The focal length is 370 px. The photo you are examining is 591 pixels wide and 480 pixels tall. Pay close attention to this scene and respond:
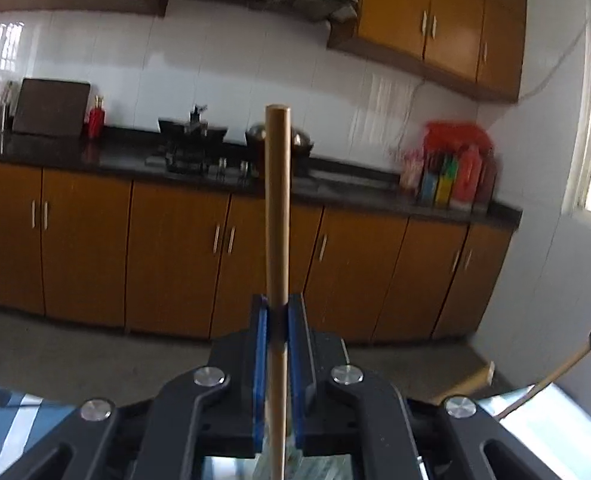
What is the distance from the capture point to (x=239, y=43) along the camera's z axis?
169.0 centimetres

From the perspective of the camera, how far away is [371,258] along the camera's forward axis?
1629mm

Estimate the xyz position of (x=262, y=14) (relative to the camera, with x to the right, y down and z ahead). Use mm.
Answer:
(-164, -1181, 1664)

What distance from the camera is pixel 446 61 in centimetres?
161.4

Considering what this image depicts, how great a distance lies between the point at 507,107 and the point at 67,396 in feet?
8.81

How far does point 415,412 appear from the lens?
75 millimetres

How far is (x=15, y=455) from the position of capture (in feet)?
0.91

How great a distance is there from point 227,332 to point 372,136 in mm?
1338

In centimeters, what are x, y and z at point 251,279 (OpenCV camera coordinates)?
(-18.5, 16.6, 152.1)

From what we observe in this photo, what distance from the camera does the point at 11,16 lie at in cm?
127.8

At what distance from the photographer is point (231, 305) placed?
1.55m

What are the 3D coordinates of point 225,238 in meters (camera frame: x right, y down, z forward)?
(-0.273, -0.005, 1.428)

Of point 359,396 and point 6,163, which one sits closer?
point 359,396

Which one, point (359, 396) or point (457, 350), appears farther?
point (457, 350)

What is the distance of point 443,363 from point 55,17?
111.38 inches

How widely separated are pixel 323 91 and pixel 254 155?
1.972 feet

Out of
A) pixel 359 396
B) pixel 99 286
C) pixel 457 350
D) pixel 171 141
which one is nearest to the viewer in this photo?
pixel 359 396

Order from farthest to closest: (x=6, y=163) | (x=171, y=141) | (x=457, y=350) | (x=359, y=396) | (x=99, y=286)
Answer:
(x=457, y=350)
(x=171, y=141)
(x=99, y=286)
(x=6, y=163)
(x=359, y=396)

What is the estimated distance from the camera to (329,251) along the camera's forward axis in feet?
5.13

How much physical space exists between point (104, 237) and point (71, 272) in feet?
0.76

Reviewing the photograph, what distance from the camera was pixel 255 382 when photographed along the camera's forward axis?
8.1 centimetres

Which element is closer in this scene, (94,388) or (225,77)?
(94,388)

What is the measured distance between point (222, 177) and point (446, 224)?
1063mm
